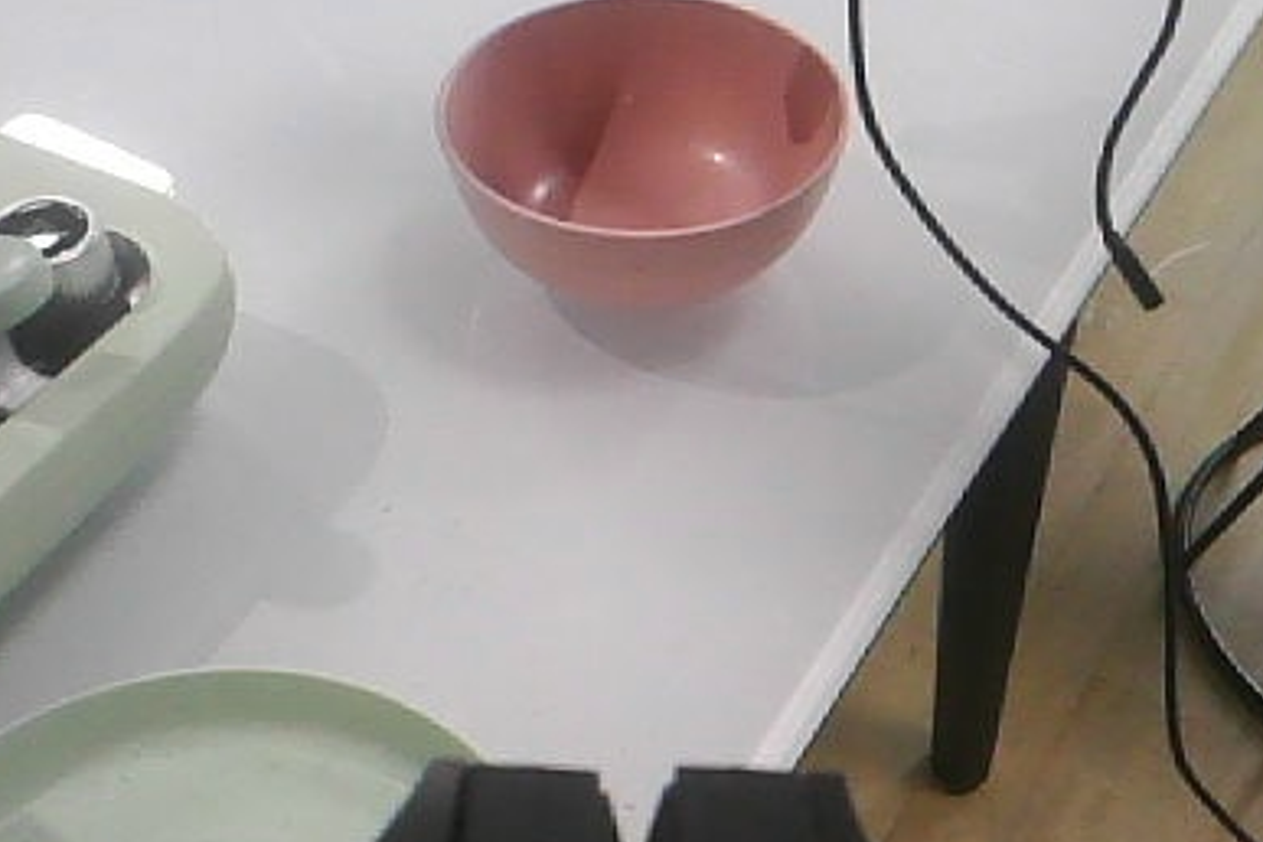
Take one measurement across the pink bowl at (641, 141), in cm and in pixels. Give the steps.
Real span ~ 13.0 cm
Edge pixels: (445, 150), (840, 150)
Span in the image = 840 - 445 = 395 px
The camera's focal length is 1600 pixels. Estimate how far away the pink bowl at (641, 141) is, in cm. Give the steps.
Distance from the camera = focal length * real span / span in the image = 1600 * 13.0 / 395 = 52.7 cm
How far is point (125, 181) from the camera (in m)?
0.49
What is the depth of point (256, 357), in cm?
52.9
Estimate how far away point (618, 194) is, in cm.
56.5
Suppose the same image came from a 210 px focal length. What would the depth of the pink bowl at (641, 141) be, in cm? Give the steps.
Distance from the camera = focal length * real span / span in the image = 210 * 13.0 / 395 = 6.9 cm
